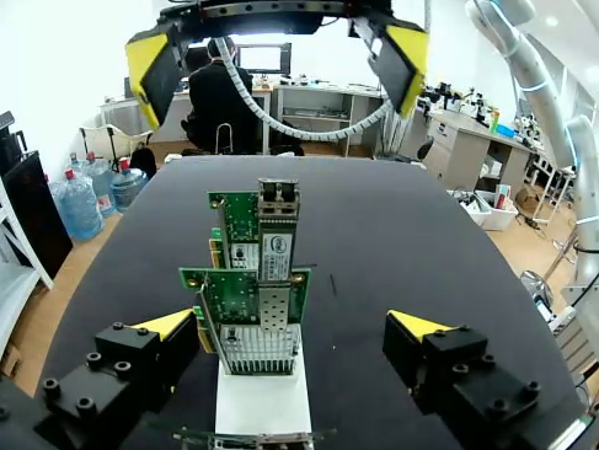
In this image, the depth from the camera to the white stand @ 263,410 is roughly 18.0cm.
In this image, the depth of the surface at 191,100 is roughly 153.7cm.
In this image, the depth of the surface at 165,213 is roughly 40.7cm.
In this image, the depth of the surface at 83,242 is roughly 130.5cm.
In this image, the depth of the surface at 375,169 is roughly 61.5cm.
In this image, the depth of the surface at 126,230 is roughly 35.9cm.
